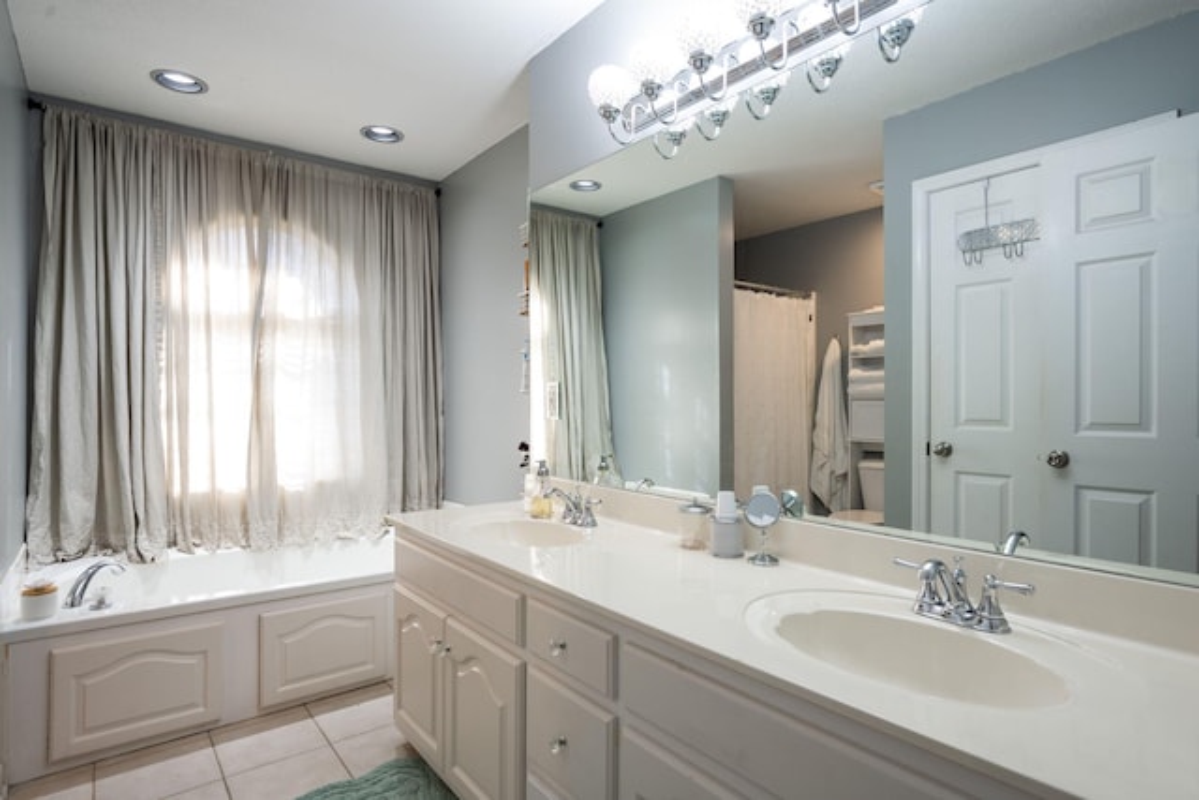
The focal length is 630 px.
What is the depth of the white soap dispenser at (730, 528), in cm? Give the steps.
Edges: (728, 490), (728, 558)
True size ≈ 17.1 cm
Apparent size = 558 - 490 = 68 px
Depth = focal length · true size / apparent size = 630 · 17.1 / 68 = 158.4 cm
